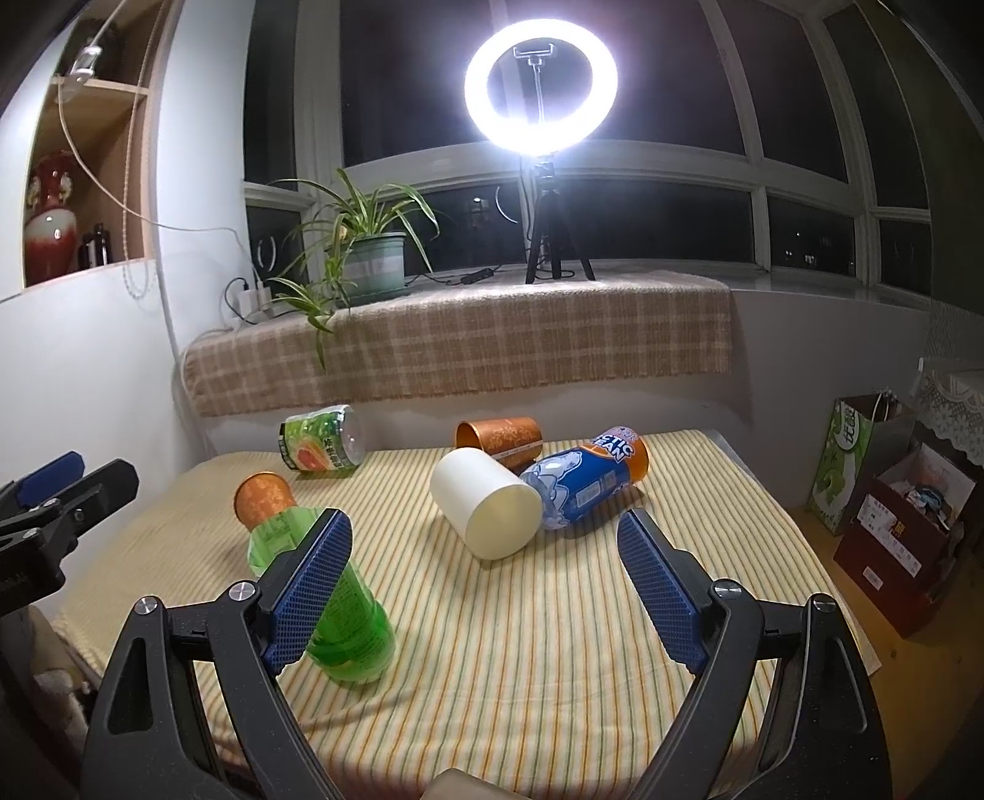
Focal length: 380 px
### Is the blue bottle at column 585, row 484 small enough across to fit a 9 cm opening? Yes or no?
yes

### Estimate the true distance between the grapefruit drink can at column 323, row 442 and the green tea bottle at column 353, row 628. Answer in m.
The distance is about 0.284 m.

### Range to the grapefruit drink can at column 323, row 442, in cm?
Looks like 42.9 cm.

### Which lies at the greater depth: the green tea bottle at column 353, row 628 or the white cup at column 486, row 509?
The white cup, it's more distant.

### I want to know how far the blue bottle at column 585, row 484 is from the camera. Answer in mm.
About 316 mm.

